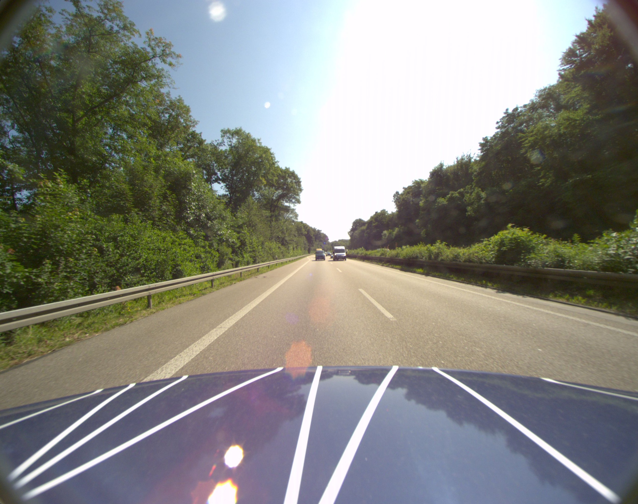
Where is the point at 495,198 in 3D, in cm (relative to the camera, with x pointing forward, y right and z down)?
(2778, 2175, -686)

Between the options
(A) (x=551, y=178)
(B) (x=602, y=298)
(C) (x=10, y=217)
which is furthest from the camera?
(A) (x=551, y=178)

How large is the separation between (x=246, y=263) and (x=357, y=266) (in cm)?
1071

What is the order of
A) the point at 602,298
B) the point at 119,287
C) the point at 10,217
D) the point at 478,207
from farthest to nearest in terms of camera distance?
the point at 478,207, the point at 119,287, the point at 10,217, the point at 602,298

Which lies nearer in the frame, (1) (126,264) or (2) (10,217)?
(2) (10,217)

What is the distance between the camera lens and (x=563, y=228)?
21.9 meters

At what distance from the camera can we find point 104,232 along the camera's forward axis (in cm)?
782

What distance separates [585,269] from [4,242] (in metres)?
15.4

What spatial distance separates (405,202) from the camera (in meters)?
58.1

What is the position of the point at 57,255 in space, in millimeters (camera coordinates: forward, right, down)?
(6216, -7291, 26)

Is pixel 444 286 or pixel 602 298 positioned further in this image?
pixel 444 286

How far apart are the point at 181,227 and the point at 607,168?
31.2m

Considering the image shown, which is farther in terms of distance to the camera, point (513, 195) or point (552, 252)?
point (513, 195)

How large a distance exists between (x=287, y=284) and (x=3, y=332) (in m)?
8.84

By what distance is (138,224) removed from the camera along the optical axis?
32.8 feet

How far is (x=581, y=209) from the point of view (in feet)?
62.5

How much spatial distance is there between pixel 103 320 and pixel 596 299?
12.8m

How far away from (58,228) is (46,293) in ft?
6.73

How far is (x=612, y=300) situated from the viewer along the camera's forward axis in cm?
538

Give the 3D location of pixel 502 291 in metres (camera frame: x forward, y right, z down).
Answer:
(7.71, 6.29, 1.27)

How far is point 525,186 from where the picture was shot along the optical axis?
78.9ft

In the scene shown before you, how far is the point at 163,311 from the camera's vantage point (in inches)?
269

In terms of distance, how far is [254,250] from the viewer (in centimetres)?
2417
